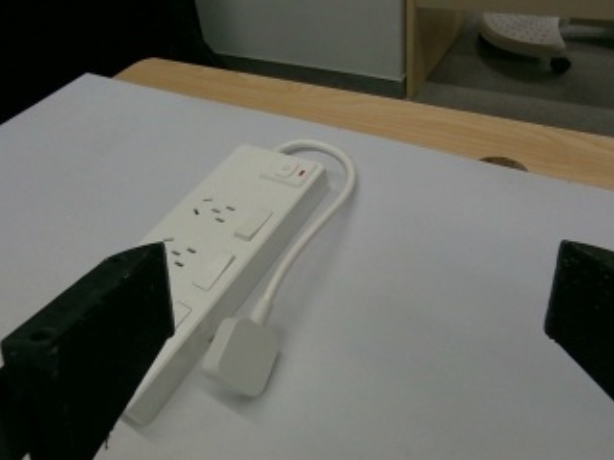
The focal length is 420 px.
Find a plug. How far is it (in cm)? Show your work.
Position in the image: (242, 355)
Edges: (226, 387), (258, 324)
Span in the image = √((258 − 226)² + (387 − 324)²) = 71 px
True span ≈ 3.7 cm
Distance from the camera = focal length × true span ÷ span in the image = 420 × 3.7 ÷ 71 = 21.9 cm
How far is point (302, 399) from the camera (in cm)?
23.2
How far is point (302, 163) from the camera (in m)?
0.33
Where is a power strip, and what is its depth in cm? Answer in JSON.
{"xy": [227, 230], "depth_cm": 29.5}
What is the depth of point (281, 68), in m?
1.69
